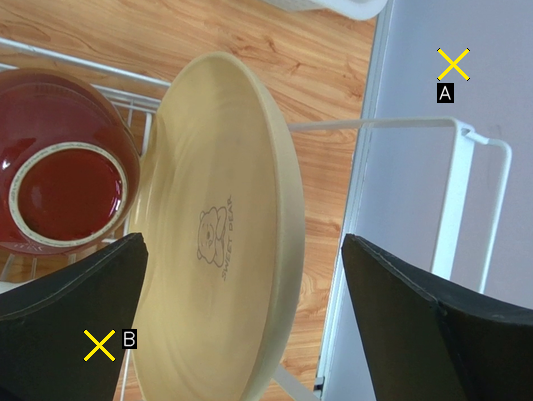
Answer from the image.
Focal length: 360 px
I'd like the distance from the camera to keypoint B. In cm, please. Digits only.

9.9

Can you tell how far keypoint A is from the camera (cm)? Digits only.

43.6

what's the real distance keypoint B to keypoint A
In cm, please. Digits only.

47.4

